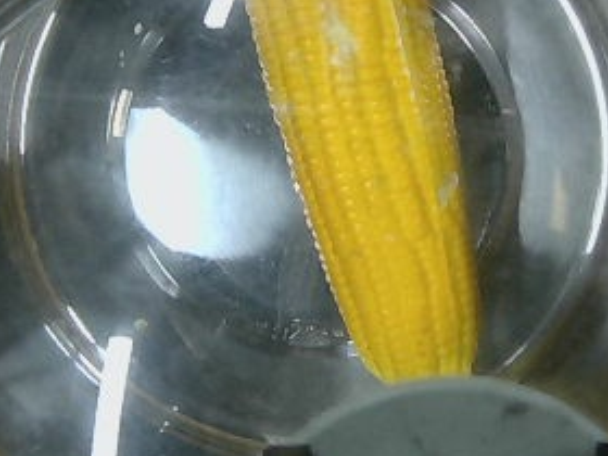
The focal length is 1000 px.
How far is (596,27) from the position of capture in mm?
247

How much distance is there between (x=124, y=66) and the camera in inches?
10.49

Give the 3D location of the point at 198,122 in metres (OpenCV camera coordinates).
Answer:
(-0.028, -0.029, 0.273)

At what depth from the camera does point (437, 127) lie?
0.274m

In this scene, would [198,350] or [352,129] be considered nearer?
[352,129]

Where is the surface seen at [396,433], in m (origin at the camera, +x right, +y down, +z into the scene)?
(0.014, 0.030, 0.153)

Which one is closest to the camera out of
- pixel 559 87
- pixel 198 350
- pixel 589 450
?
pixel 589 450

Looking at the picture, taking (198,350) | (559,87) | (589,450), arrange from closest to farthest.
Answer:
1. (589,450)
2. (559,87)
3. (198,350)

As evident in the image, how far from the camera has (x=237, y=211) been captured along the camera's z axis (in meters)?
0.282

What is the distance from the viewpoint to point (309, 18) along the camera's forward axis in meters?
0.263

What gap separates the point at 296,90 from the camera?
270 millimetres

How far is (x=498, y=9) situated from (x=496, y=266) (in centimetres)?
7.6

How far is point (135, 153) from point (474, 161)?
94 mm

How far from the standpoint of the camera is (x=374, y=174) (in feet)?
0.895

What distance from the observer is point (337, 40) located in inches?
10.37

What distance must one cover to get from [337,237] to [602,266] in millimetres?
74

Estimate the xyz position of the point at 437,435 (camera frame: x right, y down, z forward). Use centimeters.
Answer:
(2.0, 3.1, 15.2)

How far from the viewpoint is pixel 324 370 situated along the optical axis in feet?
0.978

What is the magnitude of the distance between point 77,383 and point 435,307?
9.9 cm

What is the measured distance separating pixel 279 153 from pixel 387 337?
61 millimetres

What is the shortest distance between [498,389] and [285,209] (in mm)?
137

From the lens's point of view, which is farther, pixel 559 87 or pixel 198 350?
pixel 198 350

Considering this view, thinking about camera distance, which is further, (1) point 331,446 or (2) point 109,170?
(2) point 109,170
